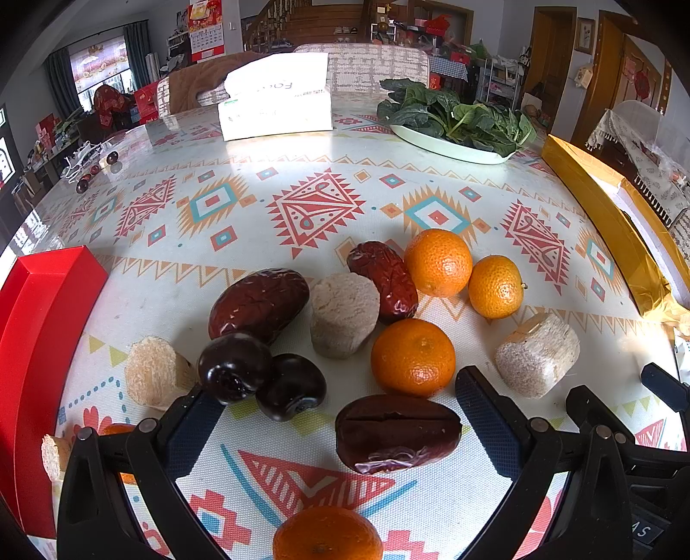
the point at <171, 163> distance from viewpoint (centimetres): 26
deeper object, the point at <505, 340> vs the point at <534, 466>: point at <505, 340>
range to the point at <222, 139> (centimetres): 30
